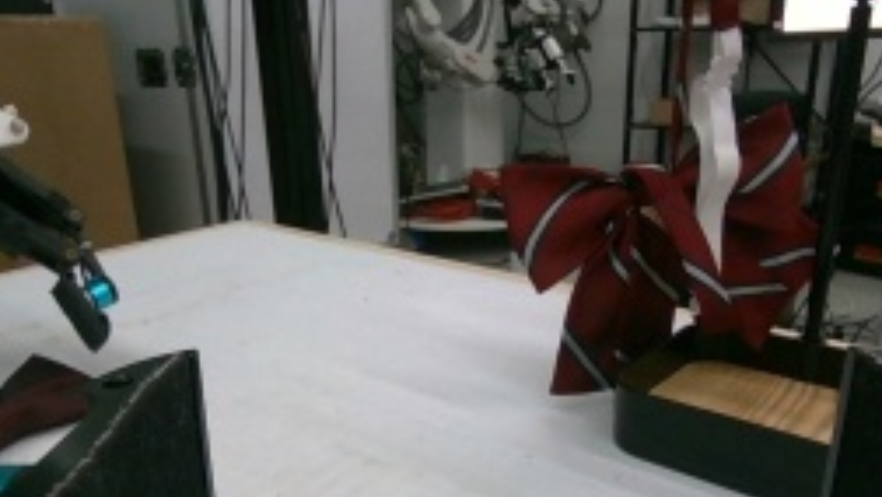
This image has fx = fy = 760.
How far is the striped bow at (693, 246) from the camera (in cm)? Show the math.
Real size ≈ 12.6 cm
Opposite edges: (533, 282), (807, 221)
Apparent size = √((807 - 533)² + (282 - 221)²) = 281 px
Distance from the camera = focal length · real size / apparent size = 760 · 12.6 / 281 = 34.1 cm
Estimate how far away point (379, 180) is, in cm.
257.2
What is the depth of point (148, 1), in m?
2.075
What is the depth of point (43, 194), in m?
0.368
